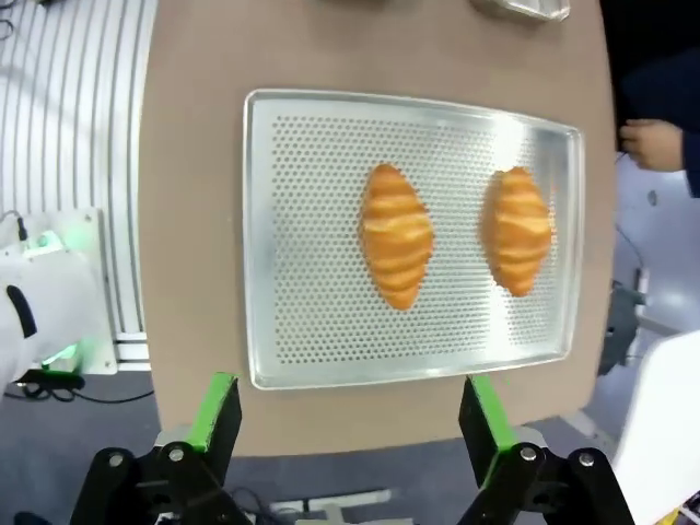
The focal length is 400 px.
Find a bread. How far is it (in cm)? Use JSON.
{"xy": [395, 221], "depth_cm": 36.5}
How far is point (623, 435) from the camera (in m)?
0.567
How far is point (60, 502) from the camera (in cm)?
126.4
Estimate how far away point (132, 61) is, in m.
0.445
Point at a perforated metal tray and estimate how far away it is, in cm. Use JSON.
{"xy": [322, 327], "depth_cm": 41.2}
